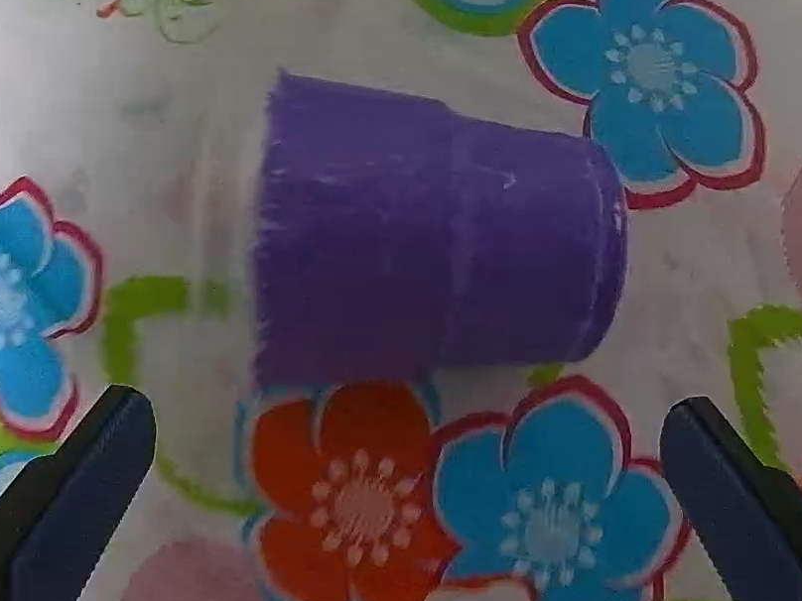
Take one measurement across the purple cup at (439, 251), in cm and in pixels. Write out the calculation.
Physical span ~ 5.2 cm
Opposite edges: (439, 102), (439, 367)
Apparent span = 367 - 102 = 265 px
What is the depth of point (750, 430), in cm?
14.7
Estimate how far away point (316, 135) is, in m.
0.105
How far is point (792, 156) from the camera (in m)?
0.174
